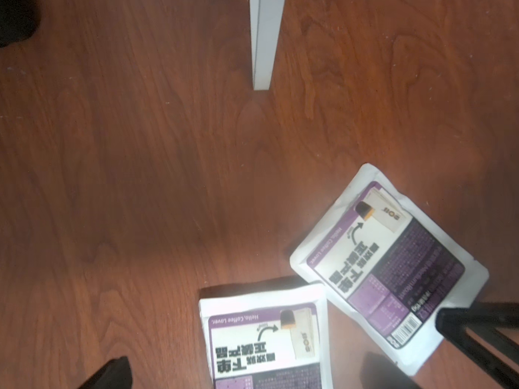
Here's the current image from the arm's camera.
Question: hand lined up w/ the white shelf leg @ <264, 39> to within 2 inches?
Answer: no

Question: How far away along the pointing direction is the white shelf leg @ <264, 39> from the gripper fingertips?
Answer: about 10.1 centimeters

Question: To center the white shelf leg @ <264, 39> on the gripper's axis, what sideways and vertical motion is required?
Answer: right: 0.8 centimeters and up: 11.0 centimeters

